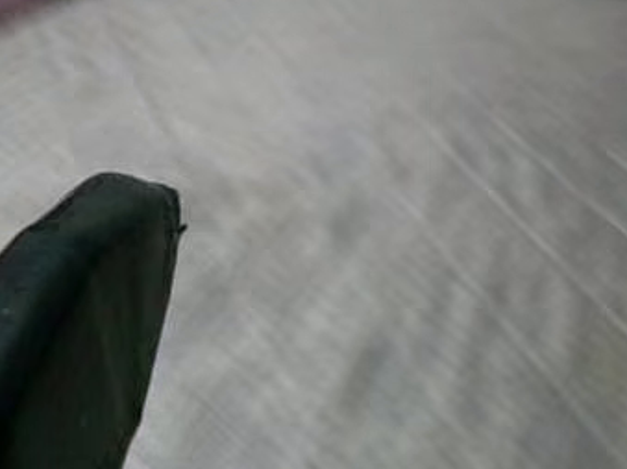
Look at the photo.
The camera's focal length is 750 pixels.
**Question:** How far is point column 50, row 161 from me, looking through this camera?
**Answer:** 75 cm.

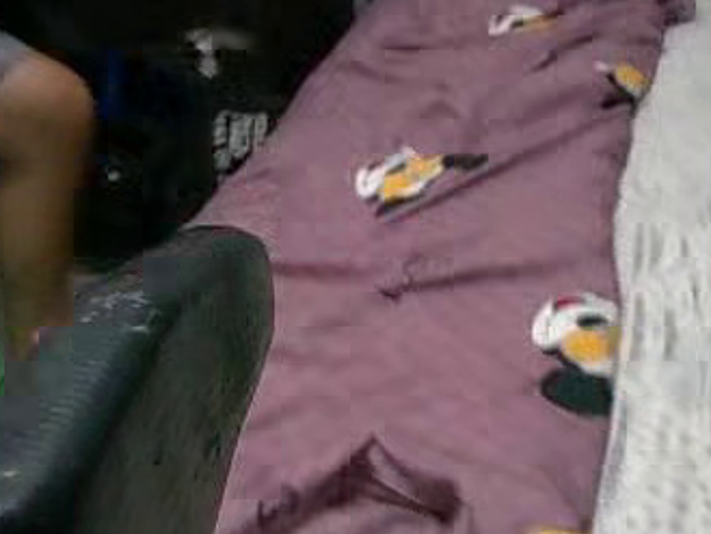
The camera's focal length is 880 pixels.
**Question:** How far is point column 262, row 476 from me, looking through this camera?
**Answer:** 58 cm.

